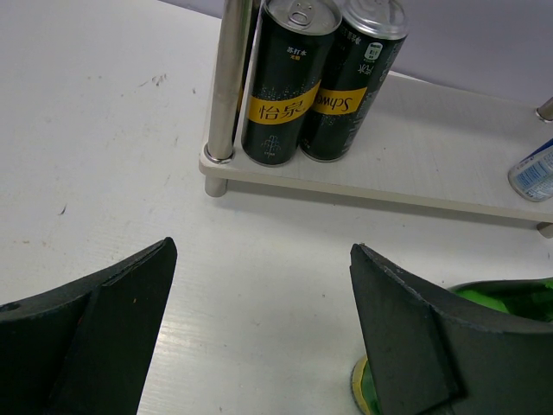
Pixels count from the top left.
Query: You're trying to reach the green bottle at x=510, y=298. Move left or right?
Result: right
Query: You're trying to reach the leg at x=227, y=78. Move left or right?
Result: left
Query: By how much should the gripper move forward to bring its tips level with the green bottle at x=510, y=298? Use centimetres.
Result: about 2.6 centimetres
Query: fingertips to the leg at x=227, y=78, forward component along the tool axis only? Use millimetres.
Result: about 149 millimetres
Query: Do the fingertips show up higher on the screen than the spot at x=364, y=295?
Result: yes
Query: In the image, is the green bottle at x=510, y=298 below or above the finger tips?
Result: below
